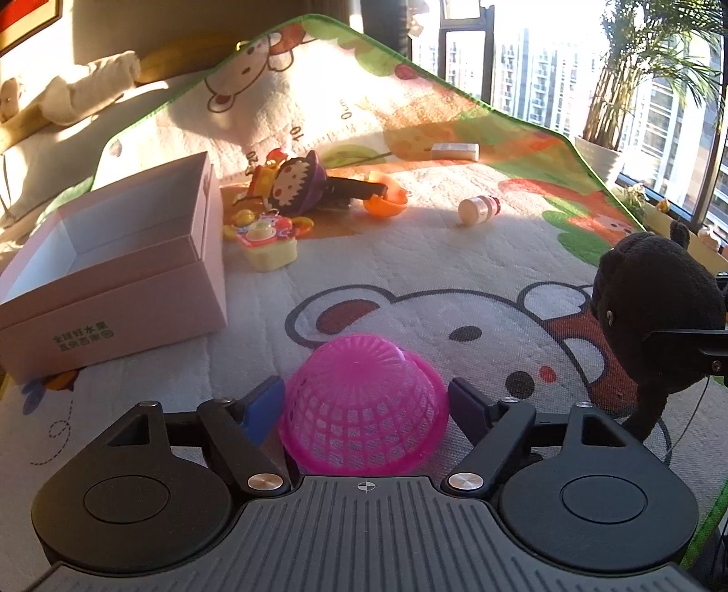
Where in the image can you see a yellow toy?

<271, 252>

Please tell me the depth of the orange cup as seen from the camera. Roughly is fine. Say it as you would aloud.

two hundred ninety-eight millimetres

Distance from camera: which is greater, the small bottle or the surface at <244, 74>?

the surface at <244, 74>

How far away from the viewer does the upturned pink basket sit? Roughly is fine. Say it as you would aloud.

one hundred twenty-one millimetres

